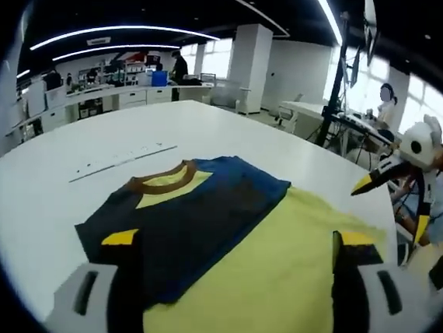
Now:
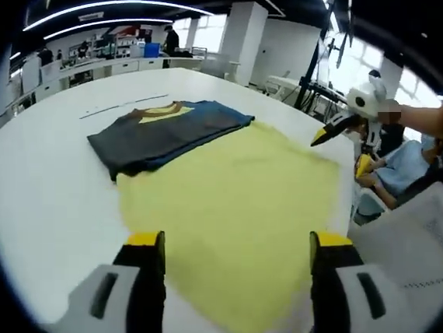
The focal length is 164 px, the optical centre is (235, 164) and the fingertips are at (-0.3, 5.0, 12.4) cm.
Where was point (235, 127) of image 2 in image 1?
[270, 208]
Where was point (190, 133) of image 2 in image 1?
[211, 232]
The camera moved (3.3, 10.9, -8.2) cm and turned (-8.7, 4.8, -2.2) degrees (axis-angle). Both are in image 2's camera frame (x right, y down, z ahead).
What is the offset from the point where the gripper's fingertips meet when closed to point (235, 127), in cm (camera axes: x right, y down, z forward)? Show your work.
In image 1: (270, 208)
Lens distortion: small
With the camera's turn undone = (270, 208) rotated by (8.7, -4.8, 2.2) degrees = (254, 183)
Shift in y = 183 - 127 = 56 px
Pixels from centre = 183 - 164 = 19 px
Depth = (focal length * move down - pixels from centre * move ahead) / shift = (164 * 10.9 - 19 * (-8.2)) / 56 = (1787.6 - (-155.8)) / 56 = 1943.4 / 56 = 34.7 cm
Right of the camera = (x - centre x) * depth / focal length = (235 - 235) * 34.7 / 164 = 0.0 cm
Down from the camera = (y - centre y) * depth / focal length = (127 - 164) * 34.7 / 164 = -7.8 cm
Offset = (right, down, depth) - fingertips = (0.0, -7.8, 34.7) - (-0.3, 5.0, 12.4) = (0.3, -12.8, 22.3) cm
Between the fingers? no
